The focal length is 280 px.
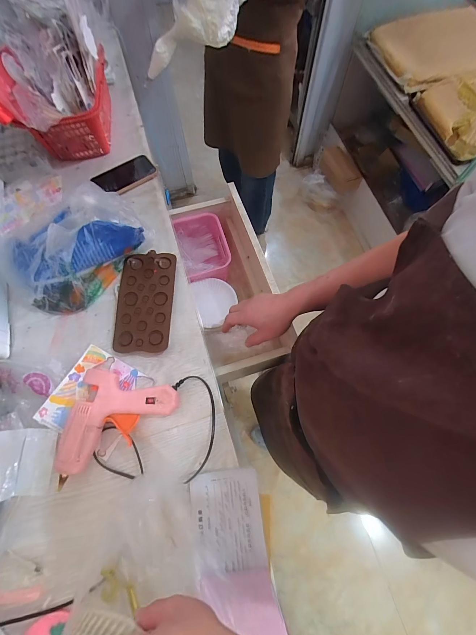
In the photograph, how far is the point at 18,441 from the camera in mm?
444

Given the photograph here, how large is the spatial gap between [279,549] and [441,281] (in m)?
1.379

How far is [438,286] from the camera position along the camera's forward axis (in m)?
0.230

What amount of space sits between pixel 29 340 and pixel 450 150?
4.667 feet

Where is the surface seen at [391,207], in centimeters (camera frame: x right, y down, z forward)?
(81.1, -57.7, 148.4)

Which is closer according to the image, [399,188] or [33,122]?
[33,122]

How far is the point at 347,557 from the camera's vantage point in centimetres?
115.9

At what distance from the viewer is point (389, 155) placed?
4.788ft

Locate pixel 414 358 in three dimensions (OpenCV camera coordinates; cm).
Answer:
(14.9, 3.5, 23.7)

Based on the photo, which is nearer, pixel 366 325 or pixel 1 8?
pixel 366 325

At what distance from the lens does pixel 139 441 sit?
46.4 centimetres

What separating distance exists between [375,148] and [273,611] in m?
1.817

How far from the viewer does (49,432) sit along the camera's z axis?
18.59 inches

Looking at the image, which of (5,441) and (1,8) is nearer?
(5,441)

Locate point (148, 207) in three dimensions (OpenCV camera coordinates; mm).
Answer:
(-201, -247, 634)

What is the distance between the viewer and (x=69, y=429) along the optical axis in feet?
1.428

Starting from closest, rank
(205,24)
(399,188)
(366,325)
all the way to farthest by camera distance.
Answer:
(366,325)
(205,24)
(399,188)

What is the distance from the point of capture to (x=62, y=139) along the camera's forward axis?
2.071ft

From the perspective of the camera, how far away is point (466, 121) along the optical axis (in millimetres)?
1046

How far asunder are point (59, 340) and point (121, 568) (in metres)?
0.380

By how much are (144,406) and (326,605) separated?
1.314 m

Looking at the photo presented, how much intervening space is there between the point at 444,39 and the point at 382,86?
23.8 centimetres

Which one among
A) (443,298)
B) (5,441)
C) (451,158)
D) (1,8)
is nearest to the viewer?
(443,298)
